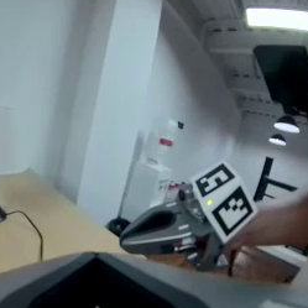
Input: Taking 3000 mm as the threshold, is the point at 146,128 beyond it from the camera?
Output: no
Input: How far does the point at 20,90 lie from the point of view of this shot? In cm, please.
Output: around 87.7 cm
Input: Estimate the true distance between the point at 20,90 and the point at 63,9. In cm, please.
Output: around 64.6 cm
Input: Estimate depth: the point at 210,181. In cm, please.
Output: around 27.5 cm
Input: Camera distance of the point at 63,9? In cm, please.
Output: around 96.8 cm
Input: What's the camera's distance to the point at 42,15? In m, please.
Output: around 0.864 m
